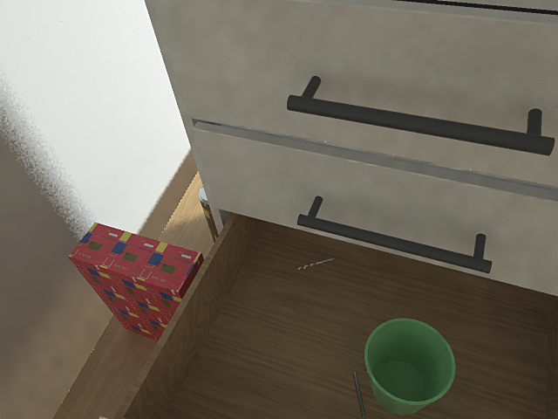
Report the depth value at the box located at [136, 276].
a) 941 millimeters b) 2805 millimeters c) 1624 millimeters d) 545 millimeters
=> d) 545 millimeters
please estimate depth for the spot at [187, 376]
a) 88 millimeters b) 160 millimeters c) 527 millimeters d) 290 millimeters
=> c) 527 millimeters
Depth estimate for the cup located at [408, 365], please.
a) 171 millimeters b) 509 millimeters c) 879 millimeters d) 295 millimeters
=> b) 509 millimeters
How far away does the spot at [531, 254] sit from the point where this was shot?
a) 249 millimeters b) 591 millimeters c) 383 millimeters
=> c) 383 millimeters
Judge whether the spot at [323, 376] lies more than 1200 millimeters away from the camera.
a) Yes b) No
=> b) No
